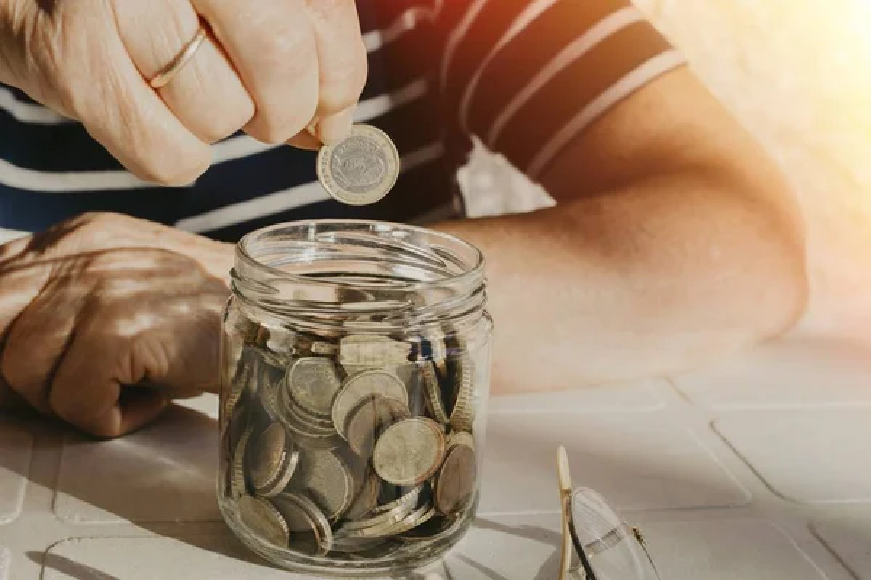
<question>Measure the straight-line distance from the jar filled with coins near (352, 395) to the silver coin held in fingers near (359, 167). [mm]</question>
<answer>142 millimetres</answer>
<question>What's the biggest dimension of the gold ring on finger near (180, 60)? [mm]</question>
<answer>21 millimetres</answer>
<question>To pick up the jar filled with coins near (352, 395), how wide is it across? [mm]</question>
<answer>68 millimetres</answer>
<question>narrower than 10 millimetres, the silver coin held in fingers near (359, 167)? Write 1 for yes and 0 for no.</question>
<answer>0</answer>
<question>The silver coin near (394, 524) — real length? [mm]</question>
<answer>23 millimetres</answer>
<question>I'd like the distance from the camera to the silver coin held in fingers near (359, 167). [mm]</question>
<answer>553 millimetres</answer>
